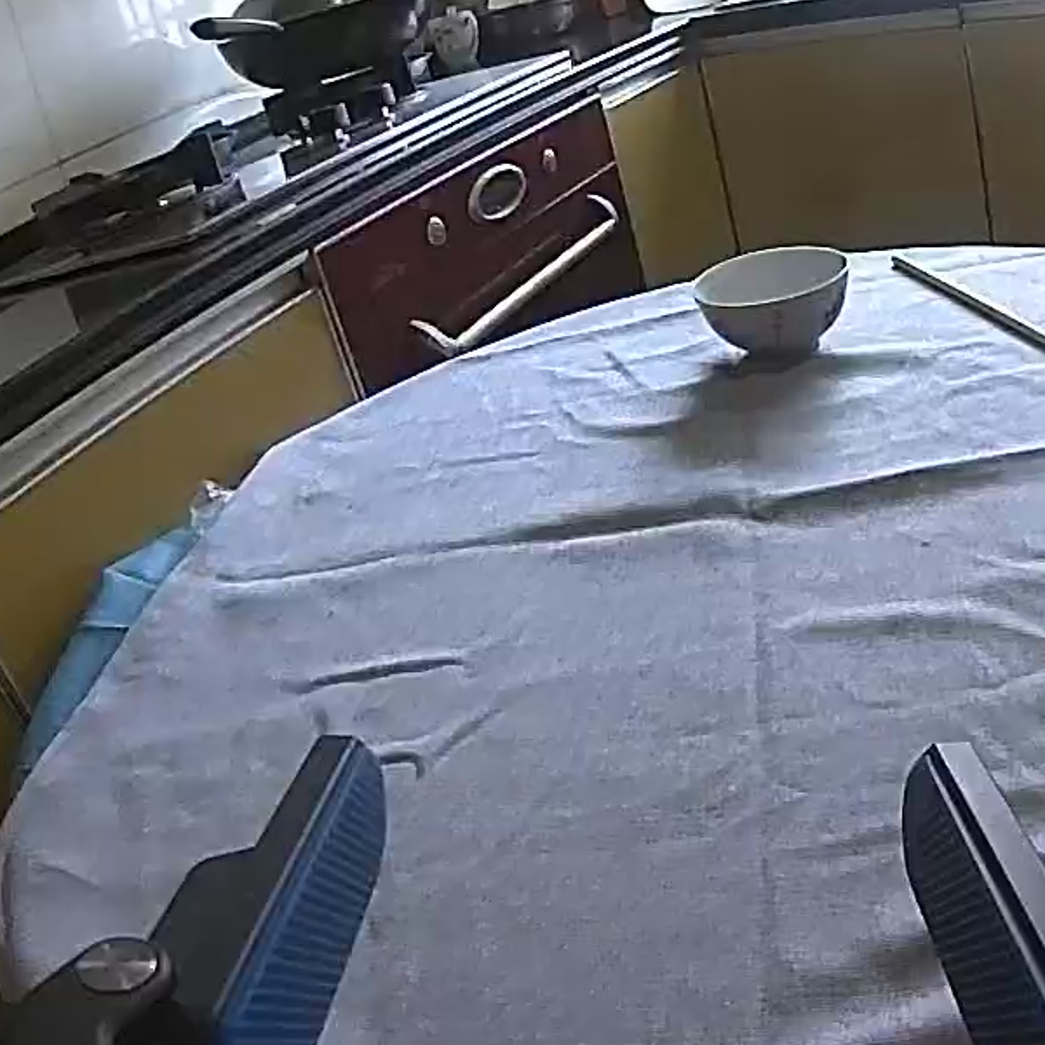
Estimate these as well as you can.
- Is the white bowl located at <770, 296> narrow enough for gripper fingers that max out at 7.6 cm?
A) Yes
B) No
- B
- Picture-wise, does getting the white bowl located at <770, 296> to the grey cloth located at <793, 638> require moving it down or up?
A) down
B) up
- A
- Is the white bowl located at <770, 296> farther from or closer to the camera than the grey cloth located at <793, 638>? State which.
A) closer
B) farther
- B
